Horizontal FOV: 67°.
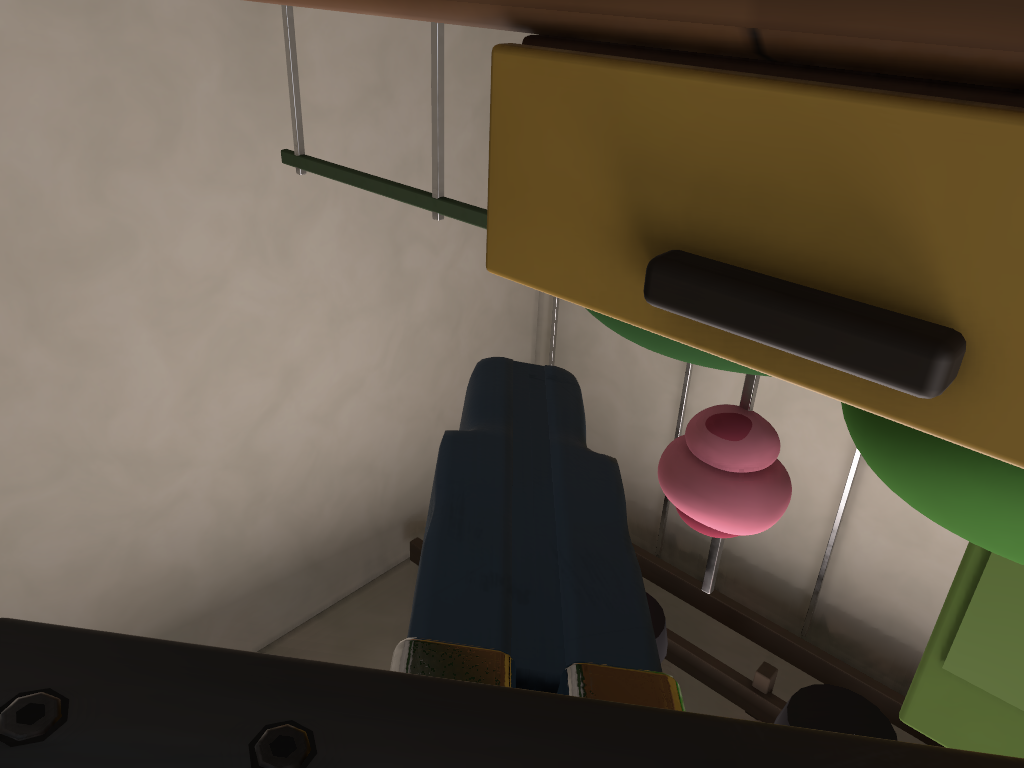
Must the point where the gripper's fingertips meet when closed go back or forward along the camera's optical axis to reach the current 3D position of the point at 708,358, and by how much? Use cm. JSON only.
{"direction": "forward", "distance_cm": 81.8}

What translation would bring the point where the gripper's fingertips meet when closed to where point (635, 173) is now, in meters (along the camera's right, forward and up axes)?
(0.026, 0.011, 0.052)

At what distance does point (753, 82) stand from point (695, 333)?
5.1 cm

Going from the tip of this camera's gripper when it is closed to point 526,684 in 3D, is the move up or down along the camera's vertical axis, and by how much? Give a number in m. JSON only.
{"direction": "down", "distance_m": 0.023}

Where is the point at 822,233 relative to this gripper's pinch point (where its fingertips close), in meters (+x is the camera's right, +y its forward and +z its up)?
(0.056, -0.011, 0.035)

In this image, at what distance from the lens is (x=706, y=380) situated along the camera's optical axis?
4.48m

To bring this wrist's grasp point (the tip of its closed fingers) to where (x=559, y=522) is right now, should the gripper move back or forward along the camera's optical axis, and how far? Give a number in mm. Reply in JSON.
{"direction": "back", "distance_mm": 50}

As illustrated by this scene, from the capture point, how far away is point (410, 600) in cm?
477.2

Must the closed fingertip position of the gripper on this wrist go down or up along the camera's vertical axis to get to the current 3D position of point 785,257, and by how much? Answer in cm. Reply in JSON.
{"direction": "up", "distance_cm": 3.2}

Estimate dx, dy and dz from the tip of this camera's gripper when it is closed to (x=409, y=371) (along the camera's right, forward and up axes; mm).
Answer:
(-592, 4344, 80)

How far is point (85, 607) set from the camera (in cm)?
347.5

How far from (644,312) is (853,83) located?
0.06 m

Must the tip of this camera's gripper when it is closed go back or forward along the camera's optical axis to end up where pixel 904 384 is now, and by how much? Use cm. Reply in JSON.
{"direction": "back", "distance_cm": 2.1}

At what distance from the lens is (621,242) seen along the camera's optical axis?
0.567 ft

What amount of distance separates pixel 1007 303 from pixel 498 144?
0.11 meters

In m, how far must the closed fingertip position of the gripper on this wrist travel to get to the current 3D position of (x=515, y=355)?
5.06

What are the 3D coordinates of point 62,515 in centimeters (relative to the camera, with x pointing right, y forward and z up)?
(-187.2, 324.4, -54.8)

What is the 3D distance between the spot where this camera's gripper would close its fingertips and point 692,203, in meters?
0.06

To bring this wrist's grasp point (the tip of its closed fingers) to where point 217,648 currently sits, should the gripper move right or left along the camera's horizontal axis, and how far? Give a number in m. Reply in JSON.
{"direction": "left", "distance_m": 0.025}

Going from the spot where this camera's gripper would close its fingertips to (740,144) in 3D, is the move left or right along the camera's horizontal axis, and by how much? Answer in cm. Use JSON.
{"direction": "right", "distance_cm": 4.3}
